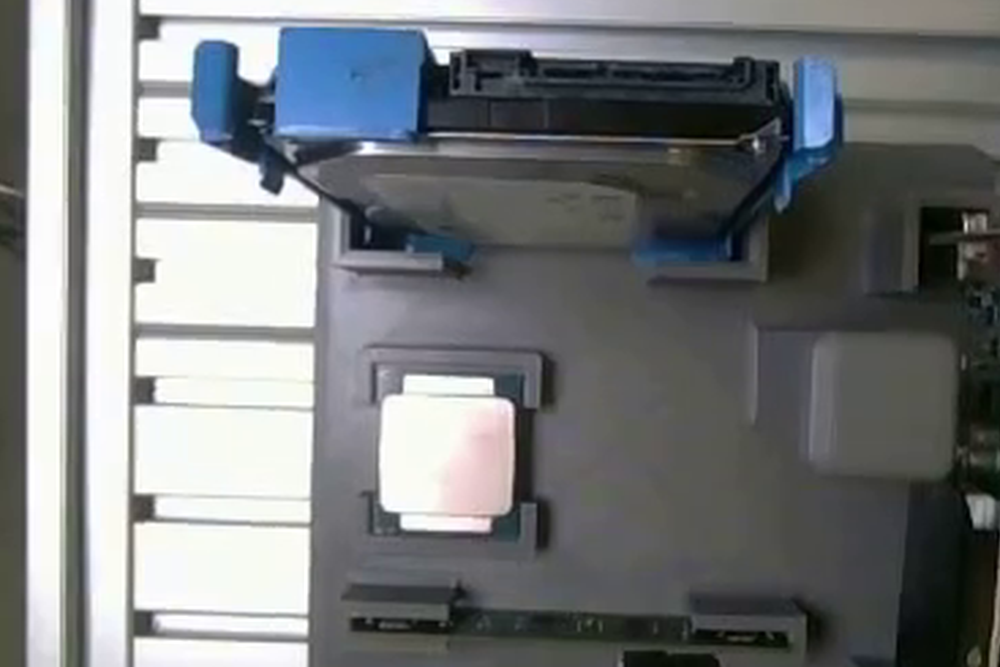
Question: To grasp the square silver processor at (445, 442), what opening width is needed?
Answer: I'd say 42 mm.

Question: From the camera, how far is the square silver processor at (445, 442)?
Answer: That's 334 mm.

